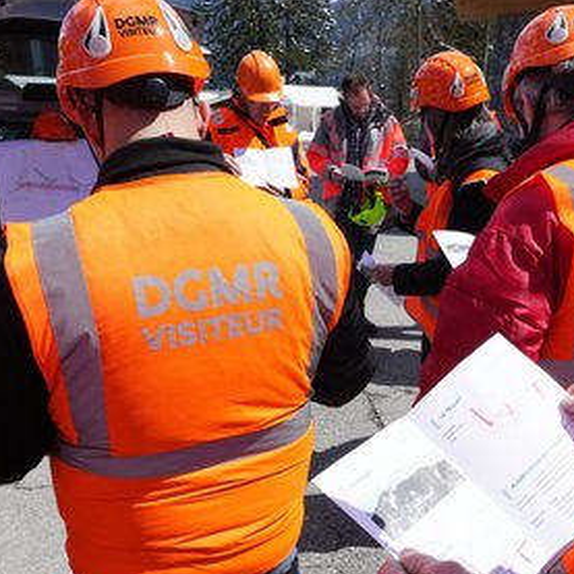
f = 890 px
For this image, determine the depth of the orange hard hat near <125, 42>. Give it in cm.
The orange hard hat near <125, 42> sits about 127.2 cm away.
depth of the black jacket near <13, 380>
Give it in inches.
The camera is 46.5 in from the black jacket near <13, 380>.
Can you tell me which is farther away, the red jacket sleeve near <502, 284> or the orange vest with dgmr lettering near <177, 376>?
The red jacket sleeve, I'd say.
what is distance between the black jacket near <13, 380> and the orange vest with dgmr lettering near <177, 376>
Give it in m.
Best guess: 0.213 m.
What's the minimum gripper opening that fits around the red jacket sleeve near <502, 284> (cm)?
The red jacket sleeve near <502, 284>: about 18.2 cm.
